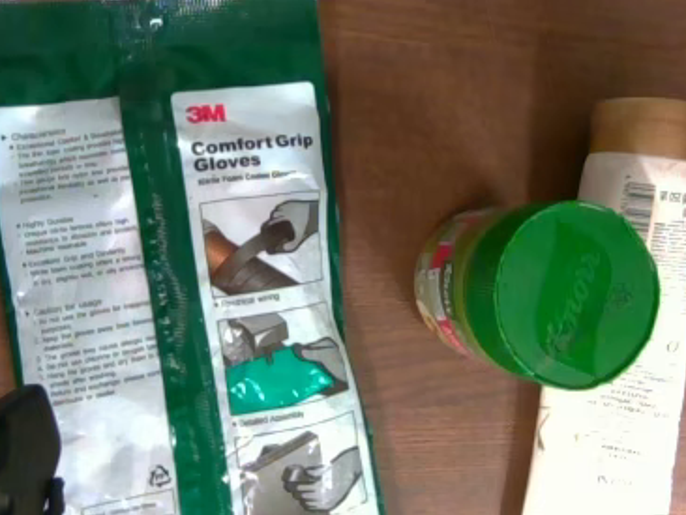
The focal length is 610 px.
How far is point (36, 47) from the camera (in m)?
0.24
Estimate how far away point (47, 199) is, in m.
0.23
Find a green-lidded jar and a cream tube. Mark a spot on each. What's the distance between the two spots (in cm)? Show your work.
Green-lidded jar: at (538, 291), depth: about 20.5 cm
Cream tube: at (600, 482), depth: about 27.6 cm
Offset in the image plane: about 10.9 cm
Depth offset = 27.6 - 20.5 = 7.1 cm
Straight-line distance = sqrt(offset in the image plane^2 + depth offset^2) = sqrt(10.9^2 + 7.1^2) = 13.0 cm
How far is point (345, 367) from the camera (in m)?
0.26
